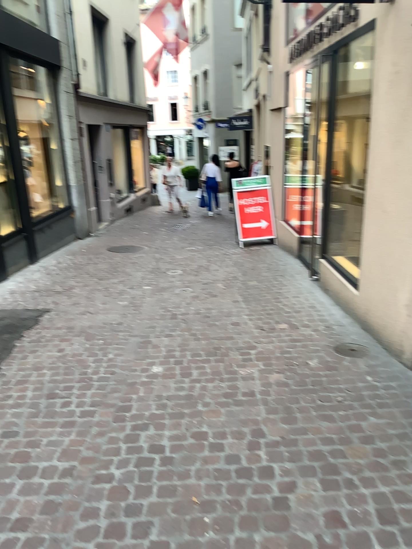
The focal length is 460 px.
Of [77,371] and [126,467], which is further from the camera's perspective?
[77,371]

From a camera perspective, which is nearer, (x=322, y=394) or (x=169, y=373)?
(x=322, y=394)

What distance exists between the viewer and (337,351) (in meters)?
3.51

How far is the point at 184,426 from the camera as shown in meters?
2.61

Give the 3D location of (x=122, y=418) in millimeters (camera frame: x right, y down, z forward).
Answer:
(-494, 894, 2723)

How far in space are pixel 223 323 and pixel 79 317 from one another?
1445 mm

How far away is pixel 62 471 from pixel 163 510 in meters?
0.60

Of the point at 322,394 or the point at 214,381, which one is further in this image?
the point at 214,381

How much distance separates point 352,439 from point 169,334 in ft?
6.47

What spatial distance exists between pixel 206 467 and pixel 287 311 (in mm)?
2427

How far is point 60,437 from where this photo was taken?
100 inches

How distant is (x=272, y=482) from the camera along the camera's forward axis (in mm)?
2127

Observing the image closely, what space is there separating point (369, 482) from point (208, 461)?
2.51 ft

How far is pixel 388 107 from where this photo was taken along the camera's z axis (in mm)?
3191

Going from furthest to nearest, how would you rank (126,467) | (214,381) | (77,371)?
(77,371), (214,381), (126,467)

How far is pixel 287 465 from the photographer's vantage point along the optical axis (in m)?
2.24

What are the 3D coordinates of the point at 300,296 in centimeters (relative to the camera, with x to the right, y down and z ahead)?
(102, 29, 489)

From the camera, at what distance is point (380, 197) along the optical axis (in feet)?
11.1

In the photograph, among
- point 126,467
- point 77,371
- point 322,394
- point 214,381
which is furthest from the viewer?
point 77,371

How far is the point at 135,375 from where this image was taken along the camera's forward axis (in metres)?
3.27

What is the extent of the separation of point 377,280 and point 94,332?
245 cm

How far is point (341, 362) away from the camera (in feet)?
10.9

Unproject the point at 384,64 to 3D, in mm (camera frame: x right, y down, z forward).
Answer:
(1238, -1412, 3154)
